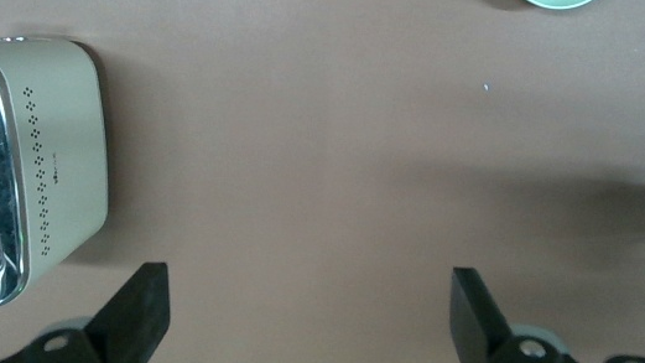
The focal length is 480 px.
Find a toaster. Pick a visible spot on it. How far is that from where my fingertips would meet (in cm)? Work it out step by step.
Where the fingertips would meet: pixel (310, 293), depth ≈ 16.4 cm
Toaster: pixel (24, 186), depth ≈ 43.6 cm
Forward = object depth - fingertip depth = 43.6 - 16.4 = 27.2 cm
Right of the fingertips ≈ -28.0 cm
Down from the fingertips ≈ 0.6 cm
Total distance = sqrt(forward^2 + right^2 + down^2) = sqrt(27.2^2 + (-28.0)^2 + 0.6^2) = 39.0 cm
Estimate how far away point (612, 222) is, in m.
0.607
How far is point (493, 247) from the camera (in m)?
0.615
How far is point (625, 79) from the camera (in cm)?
57.5
